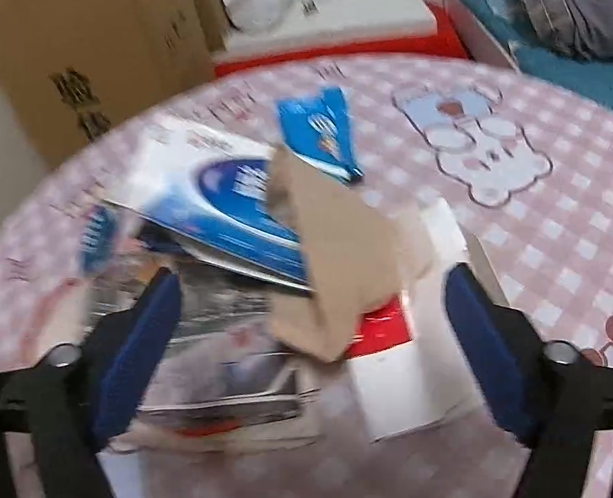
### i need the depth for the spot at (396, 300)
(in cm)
around 18.5 cm

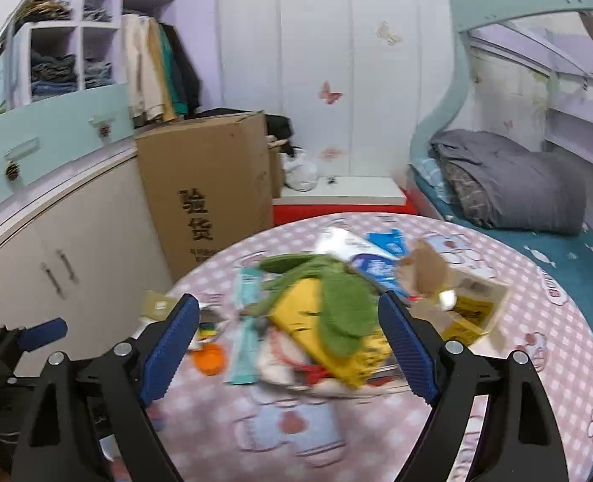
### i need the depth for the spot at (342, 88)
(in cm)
around 122.6 cm

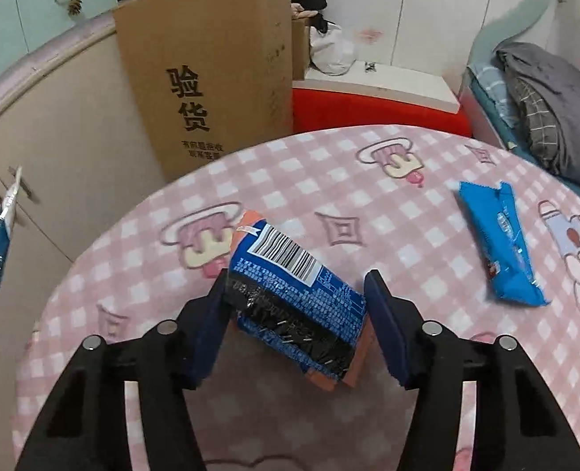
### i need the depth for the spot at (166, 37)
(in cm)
around 49.8 cm

